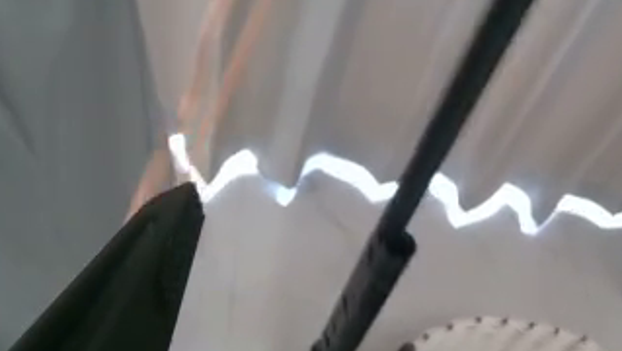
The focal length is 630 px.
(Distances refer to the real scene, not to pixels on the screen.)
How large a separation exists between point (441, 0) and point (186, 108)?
0.55m

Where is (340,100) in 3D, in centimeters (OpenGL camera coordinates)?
(6.1, 15.0, -128.8)

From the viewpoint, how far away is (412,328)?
4.202 ft

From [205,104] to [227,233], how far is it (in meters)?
0.26

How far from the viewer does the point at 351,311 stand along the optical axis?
1.745ft

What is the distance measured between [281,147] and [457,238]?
1.506ft

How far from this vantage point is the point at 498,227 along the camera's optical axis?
1.49 metres

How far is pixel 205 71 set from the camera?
3.979 ft

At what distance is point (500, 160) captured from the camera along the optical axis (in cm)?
141.5

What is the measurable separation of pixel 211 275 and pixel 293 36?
0.48 m

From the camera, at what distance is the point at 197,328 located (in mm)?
1186

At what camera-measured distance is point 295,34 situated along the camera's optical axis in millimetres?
1144

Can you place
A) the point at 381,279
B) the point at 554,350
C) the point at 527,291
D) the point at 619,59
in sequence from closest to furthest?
the point at 381,279 → the point at 554,350 → the point at 619,59 → the point at 527,291

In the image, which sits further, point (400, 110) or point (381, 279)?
point (400, 110)

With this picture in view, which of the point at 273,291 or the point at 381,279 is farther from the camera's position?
the point at 273,291

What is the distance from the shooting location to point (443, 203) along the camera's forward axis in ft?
4.90

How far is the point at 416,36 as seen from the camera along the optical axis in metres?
1.16

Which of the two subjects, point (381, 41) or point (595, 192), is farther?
point (595, 192)

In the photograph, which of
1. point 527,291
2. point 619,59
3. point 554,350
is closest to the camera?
point 554,350

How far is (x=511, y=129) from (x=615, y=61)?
25.4 cm

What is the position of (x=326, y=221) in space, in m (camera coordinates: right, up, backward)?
(0.037, -0.101, -1.399)

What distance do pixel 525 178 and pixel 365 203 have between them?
389mm

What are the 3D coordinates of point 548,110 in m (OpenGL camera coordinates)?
(0.495, 0.138, -1.281)
